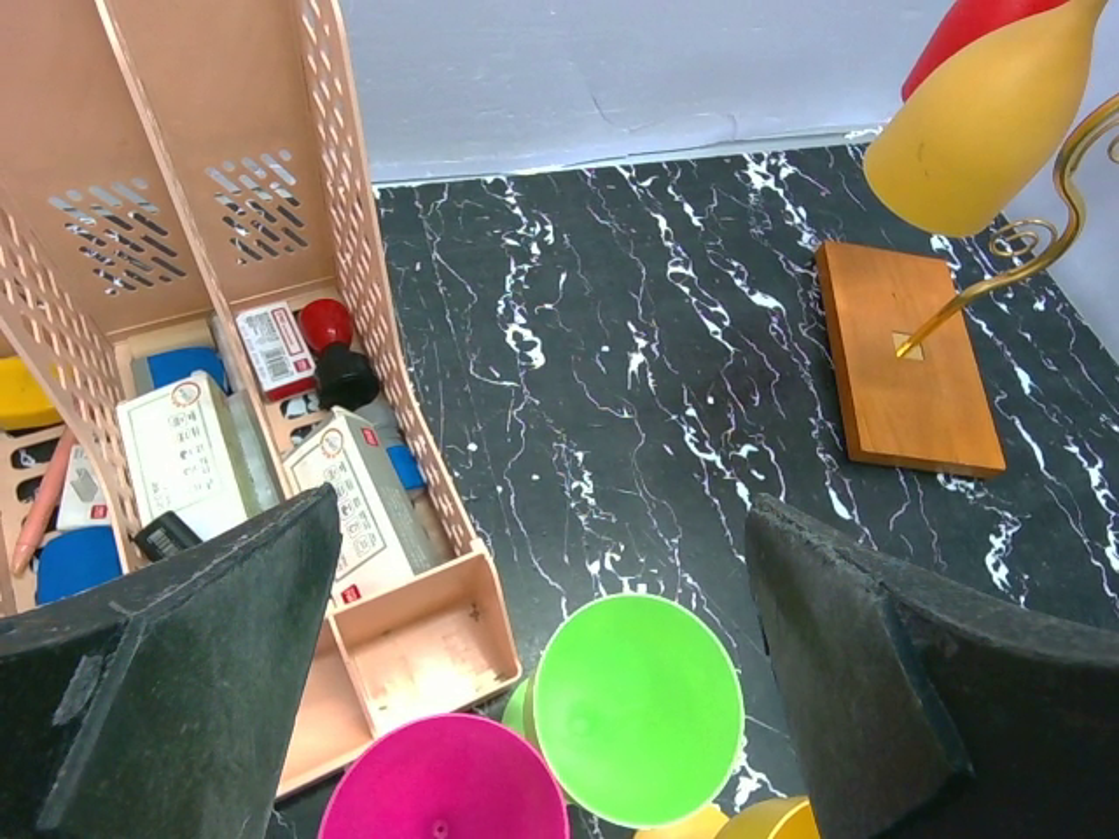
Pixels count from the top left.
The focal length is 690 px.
Prompt: In a horizontally flipped copy of this image, which side of the red disc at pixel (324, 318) would the green cup be on, left or right? Format: JSON
Response: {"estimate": "left"}

Prompt: Which way, rightward or leftward in the camera's view, must the red disc be slid to knock into the green cup? Format: JSON
Response: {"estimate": "rightward"}

Prompt: If the camera fired its flash, would the red disc catch less of that light than the green cup? Format: JSON
Response: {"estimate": "yes"}

Prompt: Suppose a depth sensor's output is colored so far things are bright and near things are dark. Which of the green cup or the red disc shows up brighter? Format: JSON
Response: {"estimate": "the red disc"}

